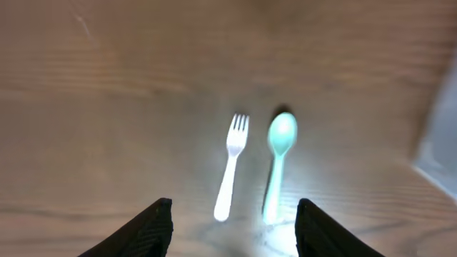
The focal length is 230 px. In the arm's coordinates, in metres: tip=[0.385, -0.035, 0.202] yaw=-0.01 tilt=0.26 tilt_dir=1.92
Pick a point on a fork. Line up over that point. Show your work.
Fork: at (232, 165)
Where the gripper would land: (244, 122)
Offset right in the picture ~ -0.014 m
Offset up in the picture ~ -0.061 m
Picture right, in the arm's axes = (cos(yaw), sin(yaw)) = (cos(-0.01), sin(-0.01)) = (1.000, -0.010)
Picture up, in the arm's axes = (-sin(yaw), cos(yaw)) = (0.010, 1.000)
Move = offset right * picture right + offset up * picture up = -0.014 * (1.000, -0.010) + (-0.061) * (0.010, 1.000) = (-0.015, -0.061) m
New position = tip + move = (0.385, -0.035) + (-0.015, -0.061) = (0.370, -0.096) m
Length of the move = sqrt((-0.015)**2 + (-0.061)**2) = 0.063 m
Lined up to begin with (within 0.02 m)? 0.063 >= 0.02, so no
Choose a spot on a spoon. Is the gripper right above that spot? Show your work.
Spoon: at (278, 160)
Where the gripper would land: (244, 122)
Offset right in the picture ~ 0.046 m
Offset up in the picture ~ -0.051 m
Picture right, in the arm's axes = (cos(yaw), sin(yaw)) = (cos(-0.01), sin(-0.01)) = (1.000, -0.010)
Picture up, in the arm's axes = (-sin(yaw), cos(yaw)) = (0.010, 1.000)
Move = offset right * picture right + offset up * picture up = 0.046 * (1.000, -0.010) + (-0.051) * (0.010, 1.000) = (0.045, -0.051) m
New position = tip + move = (0.385, -0.035) + (0.045, -0.051) = (0.430, -0.086) m
Length of the move = sqrt(0.045**2 + (-0.051)**2) = 0.068 m
Lined up (within 0.02 m)? 0.068 >= 0.02, so no
